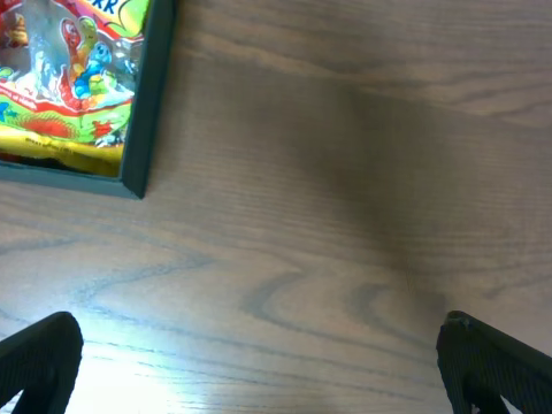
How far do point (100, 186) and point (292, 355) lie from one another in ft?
0.688

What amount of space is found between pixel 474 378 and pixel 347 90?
32.0 centimetres

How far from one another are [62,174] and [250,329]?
7.51 inches

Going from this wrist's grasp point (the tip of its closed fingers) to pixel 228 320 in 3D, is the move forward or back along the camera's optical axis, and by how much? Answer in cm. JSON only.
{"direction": "forward", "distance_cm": 22.0}

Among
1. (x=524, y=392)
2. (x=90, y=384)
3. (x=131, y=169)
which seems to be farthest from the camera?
(x=90, y=384)

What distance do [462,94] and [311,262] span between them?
0.232 meters

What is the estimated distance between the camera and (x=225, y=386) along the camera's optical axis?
309 millimetres

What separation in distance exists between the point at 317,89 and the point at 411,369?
0.271 metres

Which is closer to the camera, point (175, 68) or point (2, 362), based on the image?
point (2, 362)

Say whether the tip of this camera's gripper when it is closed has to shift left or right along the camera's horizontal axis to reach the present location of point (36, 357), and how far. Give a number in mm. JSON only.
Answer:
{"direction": "left", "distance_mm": 46}

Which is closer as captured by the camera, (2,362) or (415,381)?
(2,362)

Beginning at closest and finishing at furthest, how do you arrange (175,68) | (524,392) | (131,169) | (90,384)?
1. (524,392)
2. (131,169)
3. (90,384)
4. (175,68)

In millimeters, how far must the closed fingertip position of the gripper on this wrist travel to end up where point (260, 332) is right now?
236

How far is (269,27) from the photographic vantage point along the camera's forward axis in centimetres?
35.5

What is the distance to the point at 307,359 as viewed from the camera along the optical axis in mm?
324

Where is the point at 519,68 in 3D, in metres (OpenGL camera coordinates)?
(0.254, 0.145, -0.402)

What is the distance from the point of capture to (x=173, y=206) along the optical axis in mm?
318

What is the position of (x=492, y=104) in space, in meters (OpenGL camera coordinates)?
(0.221, 0.105, -0.390)

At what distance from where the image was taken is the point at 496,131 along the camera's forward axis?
0.387 meters

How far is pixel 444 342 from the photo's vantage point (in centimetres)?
9.4

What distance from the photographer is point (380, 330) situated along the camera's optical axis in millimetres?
339

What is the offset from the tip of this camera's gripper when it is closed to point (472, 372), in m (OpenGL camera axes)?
(0.047, 0.000, 0.014)

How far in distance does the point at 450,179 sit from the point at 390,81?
0.113 metres

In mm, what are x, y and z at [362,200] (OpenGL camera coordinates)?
(80, 6, -351)

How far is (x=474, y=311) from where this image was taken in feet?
1.178

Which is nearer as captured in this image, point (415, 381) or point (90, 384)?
point (90, 384)

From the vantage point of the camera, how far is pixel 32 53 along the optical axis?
0.246 meters
